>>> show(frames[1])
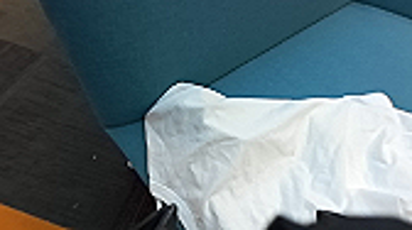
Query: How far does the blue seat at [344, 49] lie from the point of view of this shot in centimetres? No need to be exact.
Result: 62
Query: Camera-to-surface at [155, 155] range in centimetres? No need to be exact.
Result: 37
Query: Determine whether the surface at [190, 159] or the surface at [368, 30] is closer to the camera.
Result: surface at [190, 159]
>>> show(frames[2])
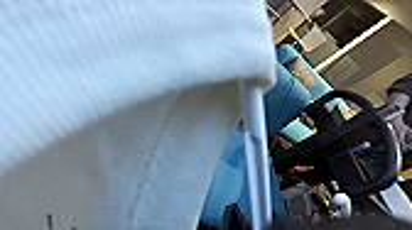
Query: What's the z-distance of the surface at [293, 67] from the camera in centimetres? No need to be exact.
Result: 181
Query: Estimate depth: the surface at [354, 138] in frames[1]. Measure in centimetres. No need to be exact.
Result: 42
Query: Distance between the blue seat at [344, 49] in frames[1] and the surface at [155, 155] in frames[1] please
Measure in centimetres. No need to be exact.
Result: 60
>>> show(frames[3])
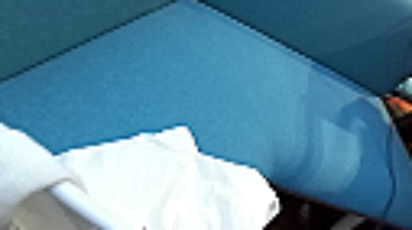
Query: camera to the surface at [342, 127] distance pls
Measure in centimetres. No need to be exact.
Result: 88
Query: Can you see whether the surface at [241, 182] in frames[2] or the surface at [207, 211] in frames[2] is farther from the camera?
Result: surface at [241, 182] in frames[2]
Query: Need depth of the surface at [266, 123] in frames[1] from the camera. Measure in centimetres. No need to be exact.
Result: 40
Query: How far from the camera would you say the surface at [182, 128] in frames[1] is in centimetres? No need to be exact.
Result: 38
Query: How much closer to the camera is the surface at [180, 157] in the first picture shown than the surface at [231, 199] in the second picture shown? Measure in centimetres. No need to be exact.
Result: 38
